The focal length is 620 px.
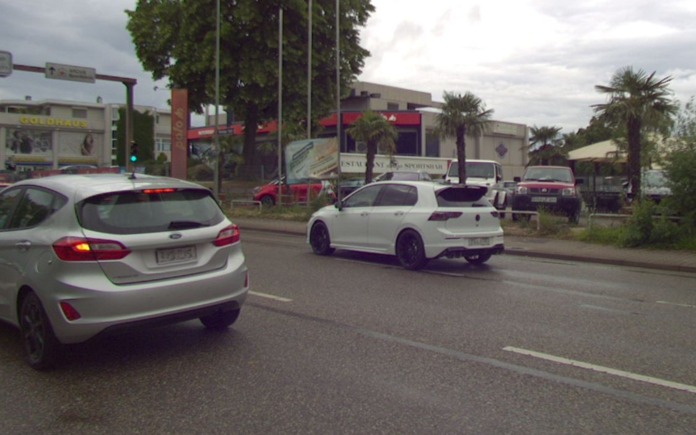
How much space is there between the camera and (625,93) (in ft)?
45.9

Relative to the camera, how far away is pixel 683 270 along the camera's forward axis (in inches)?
392

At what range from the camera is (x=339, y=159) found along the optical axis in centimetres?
2061

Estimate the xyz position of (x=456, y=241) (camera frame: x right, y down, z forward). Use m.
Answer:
(1.61, 0.35, 9.17)

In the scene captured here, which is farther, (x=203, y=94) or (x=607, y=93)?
(x=203, y=94)

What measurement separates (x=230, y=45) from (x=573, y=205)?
1897 centimetres

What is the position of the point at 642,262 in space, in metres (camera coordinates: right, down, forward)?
(5.18, 0.78, 10.49)

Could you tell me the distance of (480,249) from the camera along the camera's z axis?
902 centimetres

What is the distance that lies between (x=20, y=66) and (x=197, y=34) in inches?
309

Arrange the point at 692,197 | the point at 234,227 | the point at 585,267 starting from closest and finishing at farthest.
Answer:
the point at 234,227, the point at 585,267, the point at 692,197

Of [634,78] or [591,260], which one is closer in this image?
[591,260]

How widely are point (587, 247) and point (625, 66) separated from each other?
4133 mm

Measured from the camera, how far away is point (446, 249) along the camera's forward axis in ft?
30.8

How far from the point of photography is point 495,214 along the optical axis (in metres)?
9.28

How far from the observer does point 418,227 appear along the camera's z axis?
9759 millimetres

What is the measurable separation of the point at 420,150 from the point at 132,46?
20391 mm

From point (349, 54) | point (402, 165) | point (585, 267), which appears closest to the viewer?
point (585, 267)

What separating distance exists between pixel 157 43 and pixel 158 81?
7.10 feet

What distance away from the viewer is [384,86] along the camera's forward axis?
56.4 m

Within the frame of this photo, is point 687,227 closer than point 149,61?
Yes

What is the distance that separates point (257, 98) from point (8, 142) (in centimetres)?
6871

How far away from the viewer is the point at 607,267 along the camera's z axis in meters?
10.6

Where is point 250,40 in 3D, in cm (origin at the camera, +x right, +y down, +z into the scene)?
(-472, -839, 3024)
